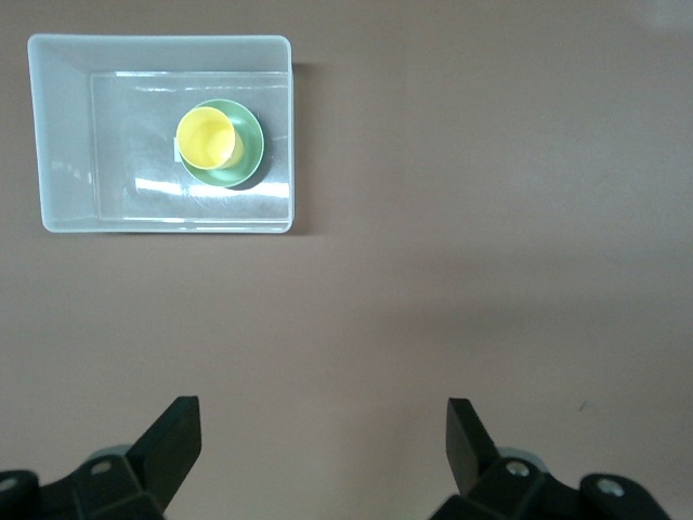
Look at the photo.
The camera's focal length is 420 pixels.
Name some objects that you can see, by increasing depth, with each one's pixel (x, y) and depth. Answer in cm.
yellow cup: [208, 139], 57.2 cm
green plate: [245, 122], 57.3 cm
clear plastic bin: [107, 109], 61.3 cm

